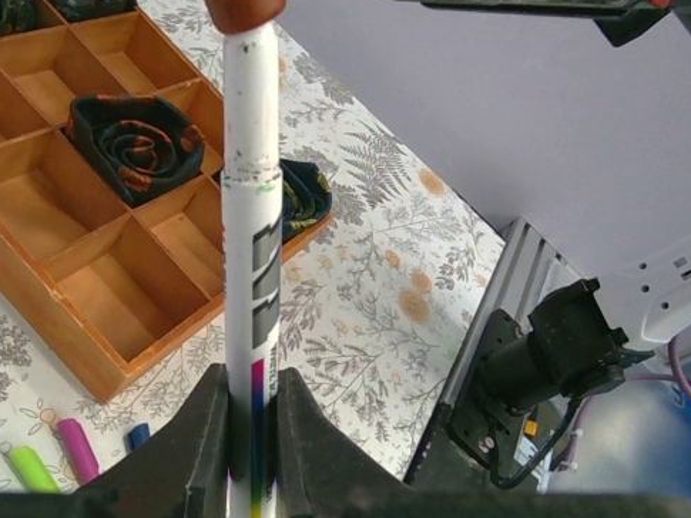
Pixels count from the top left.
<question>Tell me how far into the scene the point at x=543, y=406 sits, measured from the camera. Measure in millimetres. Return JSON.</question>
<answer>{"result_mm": 646}</answer>
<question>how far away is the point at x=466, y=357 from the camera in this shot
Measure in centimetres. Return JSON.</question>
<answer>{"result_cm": 63.0}</answer>
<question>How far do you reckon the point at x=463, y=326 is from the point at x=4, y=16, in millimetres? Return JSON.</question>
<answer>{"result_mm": 503}</answer>
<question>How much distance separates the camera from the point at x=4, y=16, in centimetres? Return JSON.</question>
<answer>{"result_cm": 41.7}</answer>
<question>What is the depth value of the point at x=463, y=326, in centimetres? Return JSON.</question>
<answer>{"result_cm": 66.2}</answer>
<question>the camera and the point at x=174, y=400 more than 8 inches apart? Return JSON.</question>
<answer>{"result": true}</answer>
